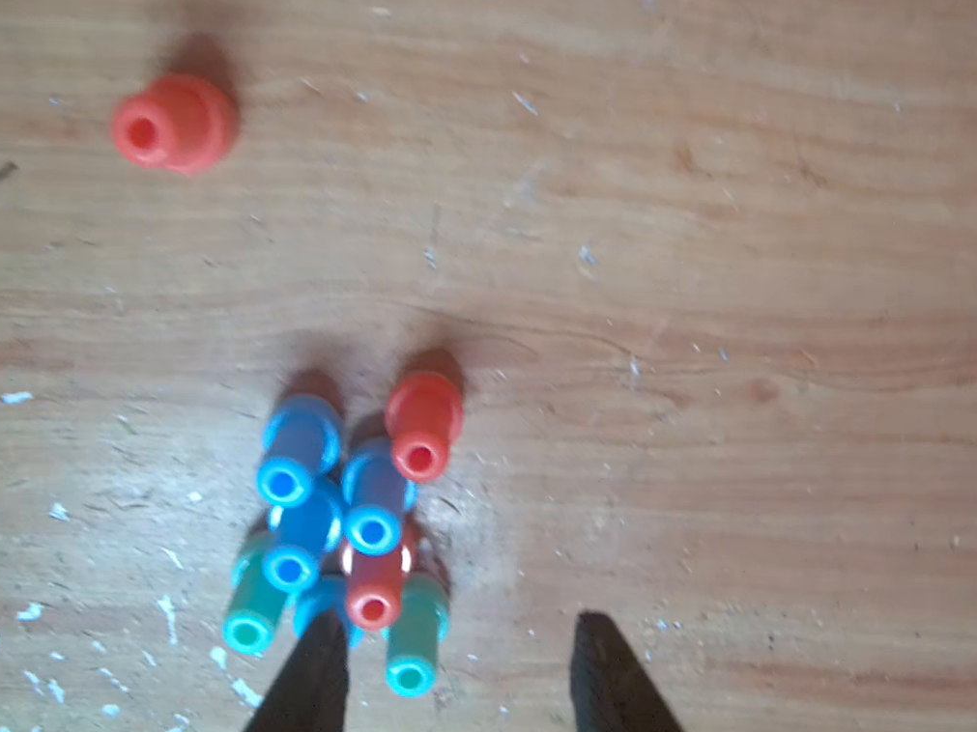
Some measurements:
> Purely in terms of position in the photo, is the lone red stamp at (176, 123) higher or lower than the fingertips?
higher
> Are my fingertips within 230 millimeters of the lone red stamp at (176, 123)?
yes
